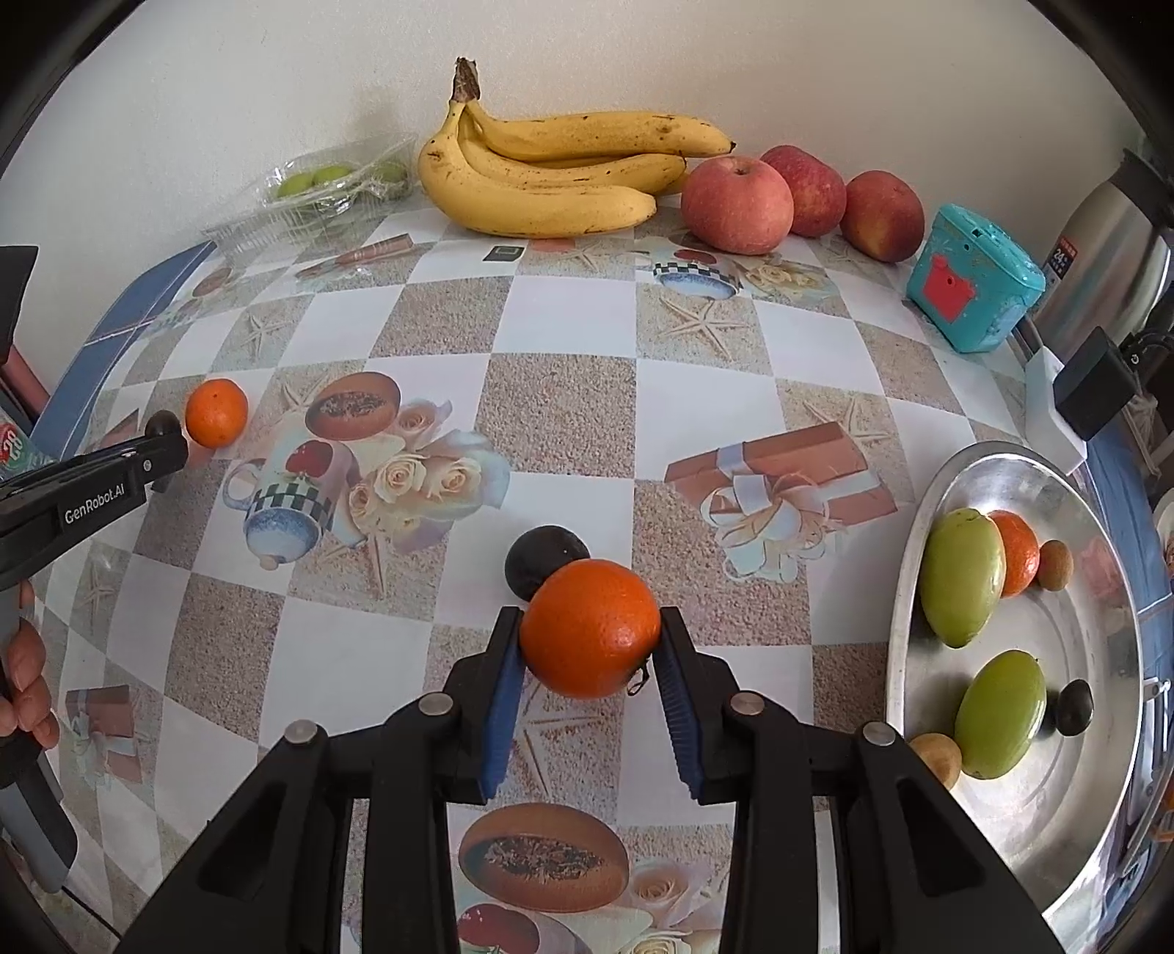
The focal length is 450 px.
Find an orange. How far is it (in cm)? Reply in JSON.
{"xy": [588, 630], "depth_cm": 9.9}
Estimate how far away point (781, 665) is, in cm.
13.7
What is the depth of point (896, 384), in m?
0.197
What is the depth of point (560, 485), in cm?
16.9
